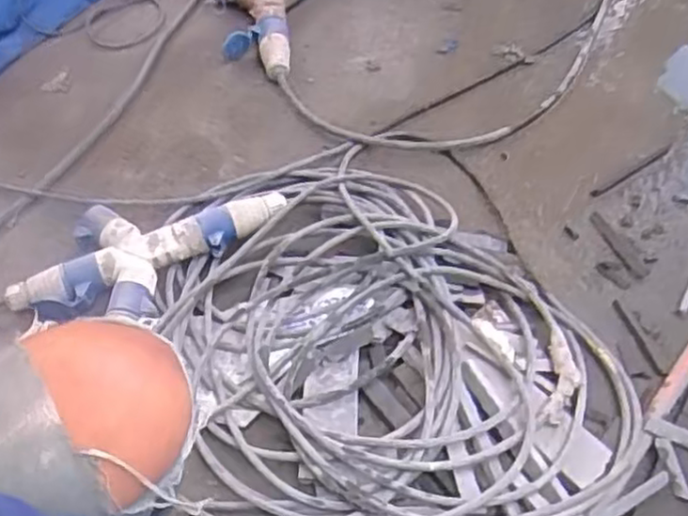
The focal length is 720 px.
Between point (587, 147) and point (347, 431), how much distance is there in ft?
2.032

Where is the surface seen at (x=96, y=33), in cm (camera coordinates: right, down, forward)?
(-45.9, -41.4, 130.5)

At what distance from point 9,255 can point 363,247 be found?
0.490m

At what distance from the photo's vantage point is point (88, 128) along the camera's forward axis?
112.8cm

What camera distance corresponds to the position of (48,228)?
3.186ft

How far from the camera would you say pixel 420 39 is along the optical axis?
1296mm

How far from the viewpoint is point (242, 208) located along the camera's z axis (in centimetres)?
93.6

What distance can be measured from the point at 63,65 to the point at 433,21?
66.1 centimetres

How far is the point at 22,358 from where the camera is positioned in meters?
0.333

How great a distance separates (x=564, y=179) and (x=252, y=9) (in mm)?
614

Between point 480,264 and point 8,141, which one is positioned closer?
point 480,264

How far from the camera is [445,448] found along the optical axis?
74.6cm

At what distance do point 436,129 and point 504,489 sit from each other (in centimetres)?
58.5

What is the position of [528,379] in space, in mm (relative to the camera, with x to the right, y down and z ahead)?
(200, 138, 841)

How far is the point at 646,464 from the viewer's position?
2.564ft

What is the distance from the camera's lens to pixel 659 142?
115.0cm

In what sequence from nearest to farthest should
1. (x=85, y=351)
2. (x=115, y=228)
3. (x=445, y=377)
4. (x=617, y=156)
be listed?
(x=85, y=351)
(x=445, y=377)
(x=115, y=228)
(x=617, y=156)

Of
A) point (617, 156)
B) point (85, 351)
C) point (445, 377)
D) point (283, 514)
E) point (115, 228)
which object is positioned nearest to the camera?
point (85, 351)

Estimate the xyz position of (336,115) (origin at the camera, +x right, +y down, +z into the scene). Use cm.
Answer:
(-2.0, -23.6, 124.1)

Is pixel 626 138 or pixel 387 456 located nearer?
pixel 387 456

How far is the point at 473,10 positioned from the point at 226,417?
90.7cm

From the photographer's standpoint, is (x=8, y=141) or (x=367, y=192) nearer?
(x=367, y=192)

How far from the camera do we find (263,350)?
0.809m
